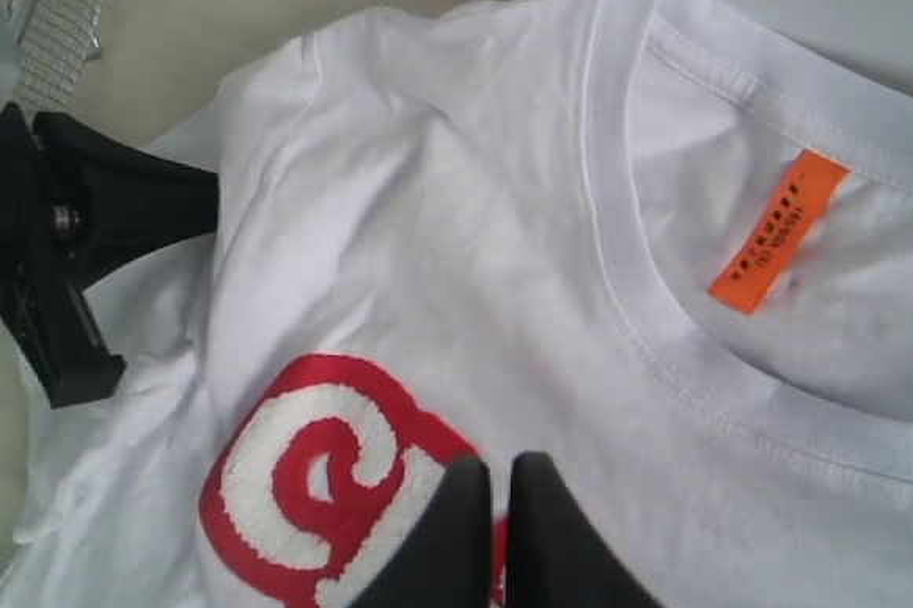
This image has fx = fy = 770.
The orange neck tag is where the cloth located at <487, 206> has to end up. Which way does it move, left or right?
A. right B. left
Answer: A
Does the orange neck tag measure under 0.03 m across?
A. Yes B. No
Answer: A
